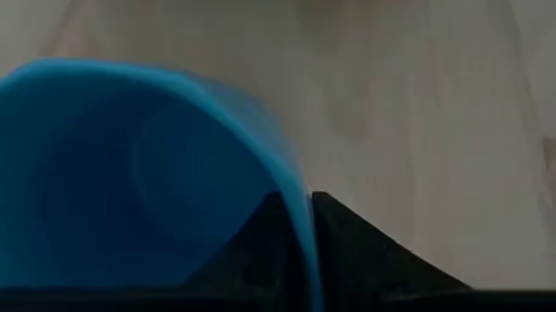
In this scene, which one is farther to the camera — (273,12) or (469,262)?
(469,262)

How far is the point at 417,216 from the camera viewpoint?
0.210 meters

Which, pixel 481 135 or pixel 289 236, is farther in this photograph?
pixel 481 135

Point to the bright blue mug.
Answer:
(102, 202)

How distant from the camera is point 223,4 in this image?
0.589ft

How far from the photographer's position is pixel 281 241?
0.077 m

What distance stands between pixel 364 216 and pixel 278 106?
71mm

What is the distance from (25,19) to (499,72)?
9.85 inches

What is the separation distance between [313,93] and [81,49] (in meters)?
0.128

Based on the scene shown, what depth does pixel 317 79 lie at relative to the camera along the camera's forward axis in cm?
19.1

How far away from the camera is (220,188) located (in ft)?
0.551

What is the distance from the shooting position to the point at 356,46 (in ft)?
0.626

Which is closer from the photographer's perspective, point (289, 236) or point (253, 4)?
point (289, 236)

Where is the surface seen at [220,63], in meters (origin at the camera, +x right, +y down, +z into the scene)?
(-0.027, -0.043, 0.184)

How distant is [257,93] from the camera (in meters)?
0.189

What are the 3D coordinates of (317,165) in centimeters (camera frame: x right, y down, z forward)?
(1.9, 0.5, 19.9)

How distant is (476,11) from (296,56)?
93mm

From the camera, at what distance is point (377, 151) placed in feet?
0.661
